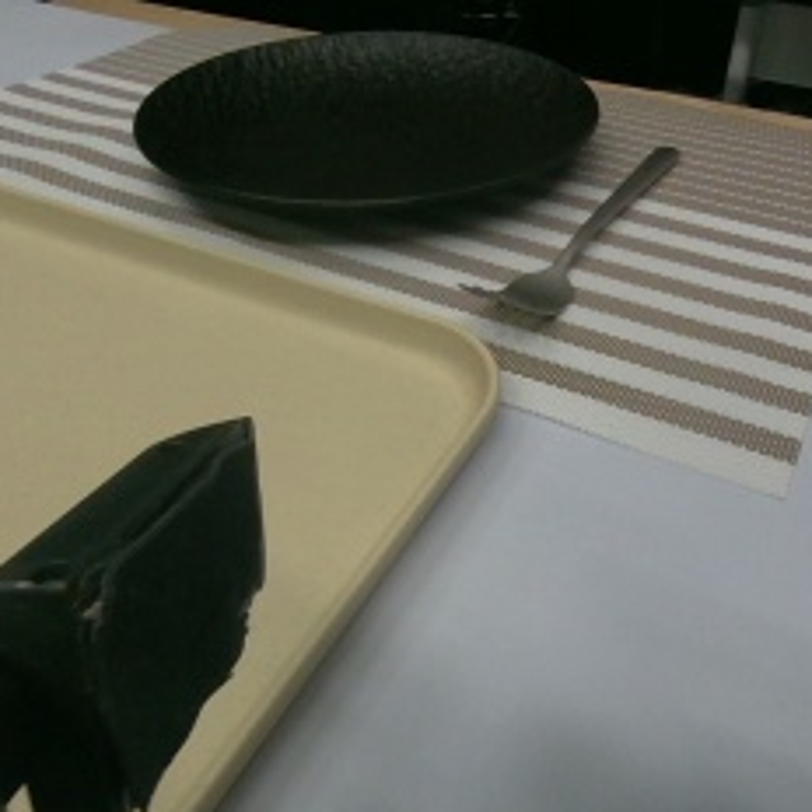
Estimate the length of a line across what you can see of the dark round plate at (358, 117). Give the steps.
True size ≈ 20.2 cm
Edges: (138, 132), (596, 105)
Size in pixels = sqrt((596 - 138)^2 + (132 - 105)^2) = 459 px
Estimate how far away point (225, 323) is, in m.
0.253
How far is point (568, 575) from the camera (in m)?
0.186
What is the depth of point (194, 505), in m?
0.074
